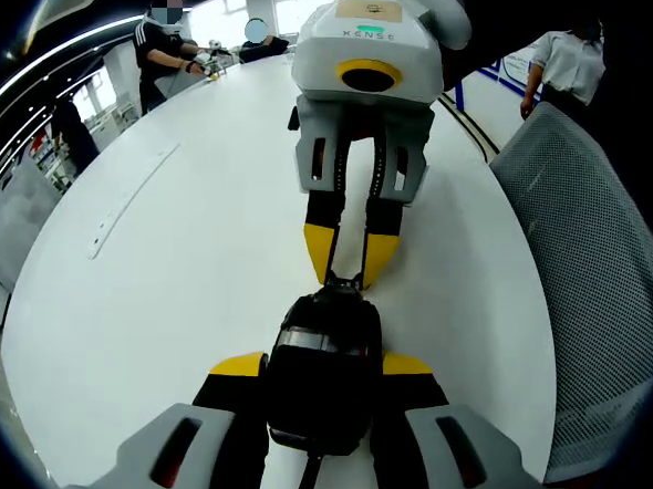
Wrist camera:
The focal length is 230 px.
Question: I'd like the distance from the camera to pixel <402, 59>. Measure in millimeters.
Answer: The camera is 65 mm from pixel <402, 59>.

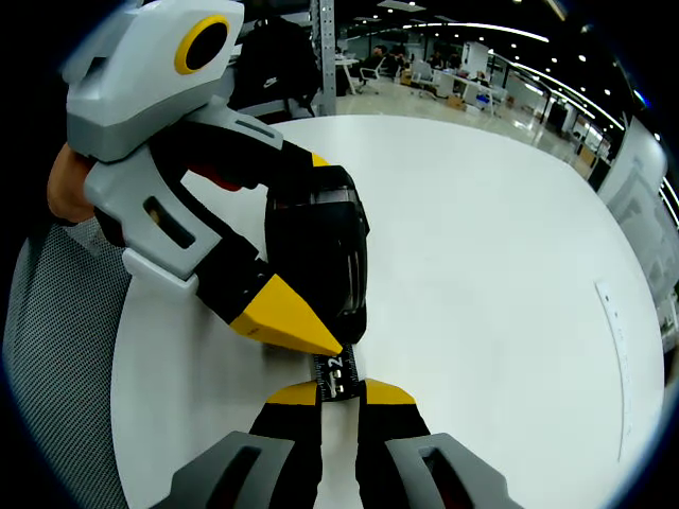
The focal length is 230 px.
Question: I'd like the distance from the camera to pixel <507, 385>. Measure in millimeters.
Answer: The camera is 112 mm from pixel <507, 385>.

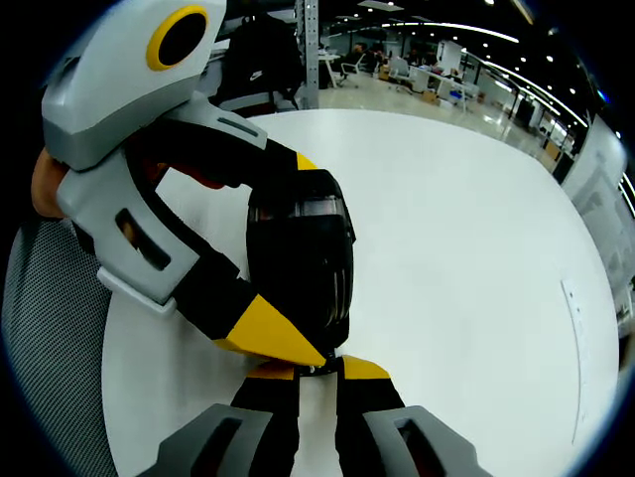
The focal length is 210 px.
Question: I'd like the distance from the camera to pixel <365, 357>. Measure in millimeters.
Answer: The camera is 122 mm from pixel <365, 357>.

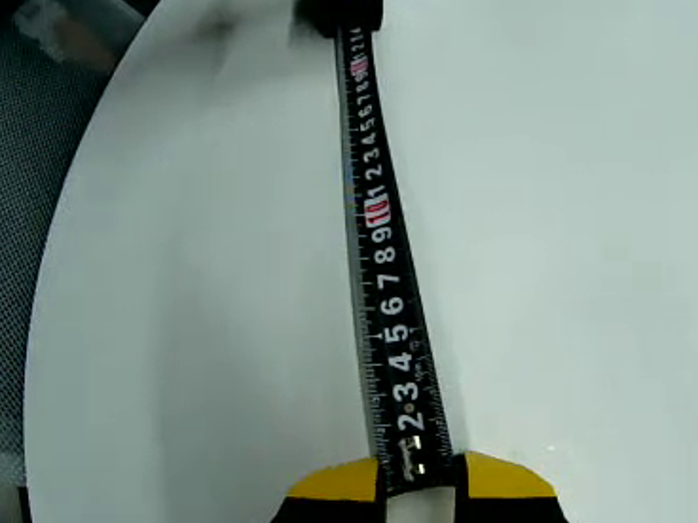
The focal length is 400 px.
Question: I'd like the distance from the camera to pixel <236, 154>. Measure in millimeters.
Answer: The camera is 191 mm from pixel <236, 154>.

